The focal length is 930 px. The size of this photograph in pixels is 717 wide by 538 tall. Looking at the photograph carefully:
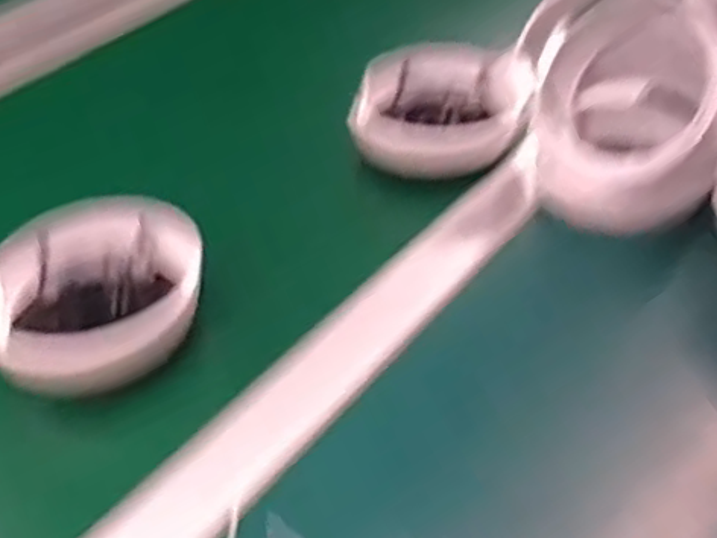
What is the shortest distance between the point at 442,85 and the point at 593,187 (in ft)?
0.539

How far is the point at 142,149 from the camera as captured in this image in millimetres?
726

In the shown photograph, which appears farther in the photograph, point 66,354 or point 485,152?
point 485,152

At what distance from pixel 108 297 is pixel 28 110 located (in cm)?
27.6

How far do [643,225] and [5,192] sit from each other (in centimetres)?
48.1

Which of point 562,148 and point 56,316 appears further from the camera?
point 562,148

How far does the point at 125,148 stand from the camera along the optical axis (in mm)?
729

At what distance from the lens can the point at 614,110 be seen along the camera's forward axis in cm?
65.6

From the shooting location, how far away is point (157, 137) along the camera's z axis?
0.726 metres

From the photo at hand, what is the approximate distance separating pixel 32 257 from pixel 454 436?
0.258 meters

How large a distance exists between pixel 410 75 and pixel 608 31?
0.525 ft

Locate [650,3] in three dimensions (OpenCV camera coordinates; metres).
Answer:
(0.172, -0.156, 0.538)

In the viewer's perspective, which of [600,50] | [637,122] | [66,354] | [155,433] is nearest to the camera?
[66,354]

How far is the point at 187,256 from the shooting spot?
525 millimetres

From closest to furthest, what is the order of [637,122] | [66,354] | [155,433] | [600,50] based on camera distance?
[66,354] < [600,50] < [637,122] < [155,433]

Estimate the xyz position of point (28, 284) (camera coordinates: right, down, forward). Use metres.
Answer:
(-0.186, 0.009, 0.529)

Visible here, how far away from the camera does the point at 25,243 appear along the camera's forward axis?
534 mm

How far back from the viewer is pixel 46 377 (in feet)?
1.624

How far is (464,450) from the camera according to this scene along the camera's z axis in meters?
0.493

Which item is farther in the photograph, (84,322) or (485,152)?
(485,152)

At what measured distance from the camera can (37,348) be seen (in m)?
0.504

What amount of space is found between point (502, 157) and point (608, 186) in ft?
0.309

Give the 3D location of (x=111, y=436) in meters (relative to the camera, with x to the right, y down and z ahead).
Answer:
(-0.190, 0.129, 0.726)
